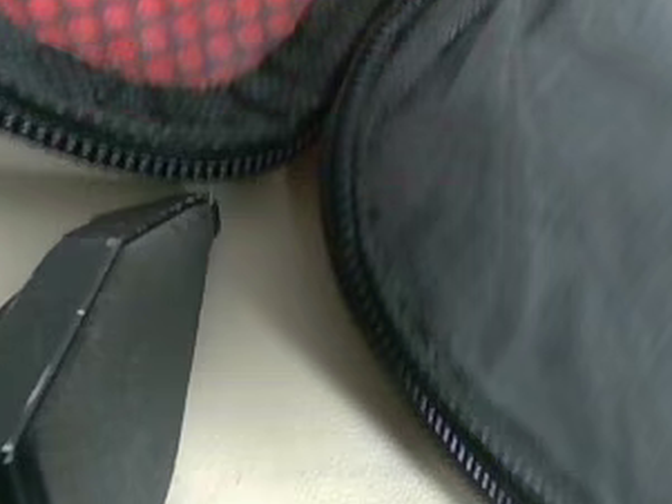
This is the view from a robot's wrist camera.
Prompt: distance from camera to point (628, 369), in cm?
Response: Around 13.6 cm

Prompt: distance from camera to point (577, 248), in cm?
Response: Around 13.5 cm

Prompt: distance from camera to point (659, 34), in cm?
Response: Around 14.6 cm

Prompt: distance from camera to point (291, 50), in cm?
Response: Around 11.2 cm

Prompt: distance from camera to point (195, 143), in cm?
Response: Around 10.6 cm

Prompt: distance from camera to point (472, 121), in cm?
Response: Around 12.7 cm

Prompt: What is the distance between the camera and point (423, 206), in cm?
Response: Around 12.2 cm

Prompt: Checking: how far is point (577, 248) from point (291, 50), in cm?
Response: Around 5.6 cm

